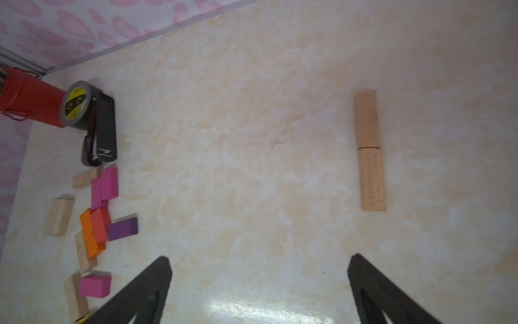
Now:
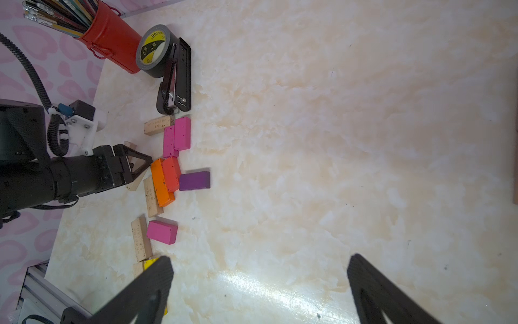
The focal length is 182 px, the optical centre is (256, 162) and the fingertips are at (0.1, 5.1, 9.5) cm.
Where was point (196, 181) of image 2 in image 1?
[123, 229]
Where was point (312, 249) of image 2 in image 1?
[226, 277]
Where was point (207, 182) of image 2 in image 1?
[135, 228]
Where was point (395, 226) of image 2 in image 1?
[286, 243]
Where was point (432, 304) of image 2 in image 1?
[318, 306]
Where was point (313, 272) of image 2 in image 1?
[228, 298]
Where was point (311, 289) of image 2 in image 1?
[228, 314]
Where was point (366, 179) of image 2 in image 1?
[262, 205]
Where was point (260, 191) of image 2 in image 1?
[180, 229]
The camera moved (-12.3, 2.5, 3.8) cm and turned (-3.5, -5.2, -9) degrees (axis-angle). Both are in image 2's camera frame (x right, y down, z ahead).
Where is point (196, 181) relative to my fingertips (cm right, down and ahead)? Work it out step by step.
Match in image 1: (123, 229)
Lens distortion: small
With the camera's turn undone = (123, 229) rotated by (3.5, 5.2, 9) degrees = (142, 195)
Disparity in x = 142 − 196 = -54 px
Pixels from centre = 142 − 256 = -114 px
Depth = (focal length × move right − pixels from centre × move ahead) / disparity = (182 × (-12.3) − (-114) × 3.8) / (-54) = (-2238.6 − (-433.2)) / (-54) = -1805.4 / (-54) = 33.4 cm
Right of the camera ≈ -11.1 cm
Down from the camera ≈ 3.3 cm
From the fingertips = (right, down, depth) − fingertips = (-11.1, 3.3, 33.4) − (0.1, 5.1, 9.5) = (-11.2, -1.8, 23.9) cm
Between the fingers? no
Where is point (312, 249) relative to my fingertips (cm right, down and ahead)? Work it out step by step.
Match in image 1: (226, 277)
Lens distortion: small
With the camera's turn undone = (226, 277) rotated by (3.5, 5.2, 9) degrees = (228, 256)
Disparity in x = 228 − 312 = -84 px
Pixels from centre = 228 − 256 = -28 px
Depth = (focal length × move right − pixels from centre × move ahead) / disparity = (182 × (-12.3) − (-28) × 3.8) / (-84) = (-2238.6 − (-106.4)) / (-84) = -2132.2 / (-84) = 25.4 cm
Right of the camera ≈ 7.8 cm
Down from the camera ≈ 11.4 cm
From the fingertips = (right, down, depth) − fingertips = (7.8, 11.4, 25.4) − (0.1, 5.1, 9.5) = (7.7, 6.3, 15.9) cm
Between the fingers? no
